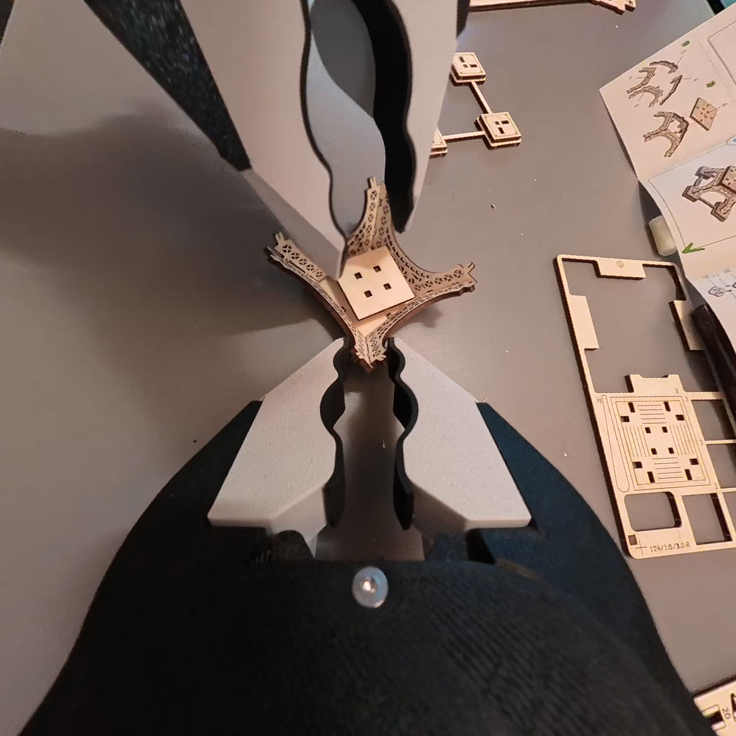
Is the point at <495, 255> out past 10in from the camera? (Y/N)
N
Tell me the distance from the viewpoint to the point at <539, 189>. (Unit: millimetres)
209mm
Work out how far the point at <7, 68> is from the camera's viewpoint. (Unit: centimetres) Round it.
17cm
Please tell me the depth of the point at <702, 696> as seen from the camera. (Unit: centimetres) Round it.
13cm
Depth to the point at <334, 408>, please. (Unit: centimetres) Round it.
10cm
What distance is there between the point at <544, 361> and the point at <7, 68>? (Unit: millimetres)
330mm
